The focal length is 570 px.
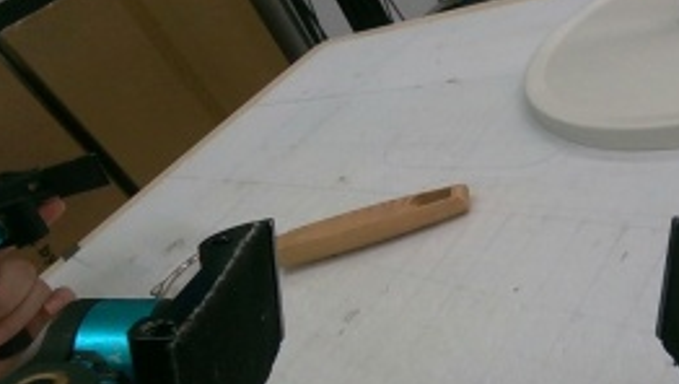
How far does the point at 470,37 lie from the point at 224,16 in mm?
1756

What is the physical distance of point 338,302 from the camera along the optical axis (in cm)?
28.4

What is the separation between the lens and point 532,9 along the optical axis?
464 millimetres

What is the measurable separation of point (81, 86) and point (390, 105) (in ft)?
5.43

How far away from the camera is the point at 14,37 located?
177.5 cm

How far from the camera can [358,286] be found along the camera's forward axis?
0.933 ft

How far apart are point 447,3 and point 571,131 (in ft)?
8.35

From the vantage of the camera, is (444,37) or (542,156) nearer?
(542,156)

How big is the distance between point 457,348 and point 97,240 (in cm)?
47.2

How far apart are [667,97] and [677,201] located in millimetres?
64

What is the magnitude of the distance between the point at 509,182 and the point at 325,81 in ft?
1.18

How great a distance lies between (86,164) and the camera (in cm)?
40.9

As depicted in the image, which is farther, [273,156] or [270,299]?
[273,156]

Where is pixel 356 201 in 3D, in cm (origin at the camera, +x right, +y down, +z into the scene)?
(1.2, 0.6, 35.9)

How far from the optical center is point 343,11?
1.59 meters

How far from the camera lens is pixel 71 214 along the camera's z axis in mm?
1900

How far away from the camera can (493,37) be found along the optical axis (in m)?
0.46

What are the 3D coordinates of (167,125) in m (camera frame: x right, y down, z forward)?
(-0.574, -0.220, 2.019)

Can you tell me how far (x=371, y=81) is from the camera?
0.53 meters

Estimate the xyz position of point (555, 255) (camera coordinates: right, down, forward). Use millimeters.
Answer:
(91, 26, 225)

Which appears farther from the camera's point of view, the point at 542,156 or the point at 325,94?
the point at 325,94

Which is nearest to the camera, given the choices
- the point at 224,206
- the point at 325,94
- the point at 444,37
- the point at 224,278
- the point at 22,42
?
the point at 224,278

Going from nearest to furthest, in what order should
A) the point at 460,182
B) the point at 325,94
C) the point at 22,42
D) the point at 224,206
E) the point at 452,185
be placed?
the point at 452,185, the point at 460,182, the point at 224,206, the point at 325,94, the point at 22,42
